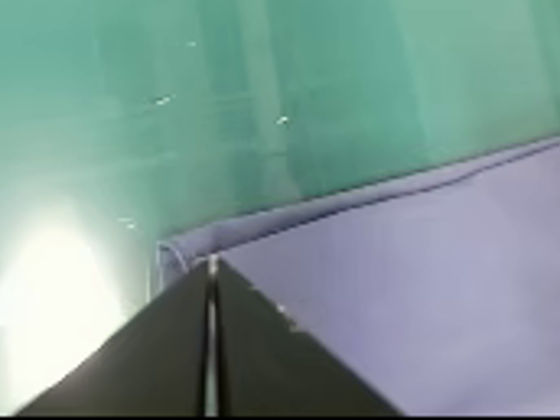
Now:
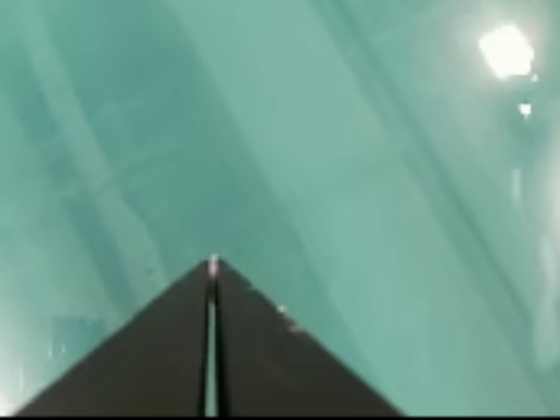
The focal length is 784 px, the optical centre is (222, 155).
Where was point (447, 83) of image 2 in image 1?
out of view
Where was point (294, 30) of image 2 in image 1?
out of view
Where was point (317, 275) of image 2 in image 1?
out of view
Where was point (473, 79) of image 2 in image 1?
out of view
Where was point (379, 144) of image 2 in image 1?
out of view
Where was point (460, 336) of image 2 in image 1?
out of view
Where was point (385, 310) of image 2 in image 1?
out of view
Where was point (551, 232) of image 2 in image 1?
out of view
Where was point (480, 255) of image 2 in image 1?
out of view
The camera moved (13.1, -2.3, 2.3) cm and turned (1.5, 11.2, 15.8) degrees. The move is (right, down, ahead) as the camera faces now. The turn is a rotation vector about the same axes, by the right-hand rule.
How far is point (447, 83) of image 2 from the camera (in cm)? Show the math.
Match in image 1: out of view, so can't triangulate
Depth ≈ 54.8 cm
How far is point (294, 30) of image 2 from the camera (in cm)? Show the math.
Match in image 1: out of view, so can't triangulate
Depth ≈ 54.6 cm
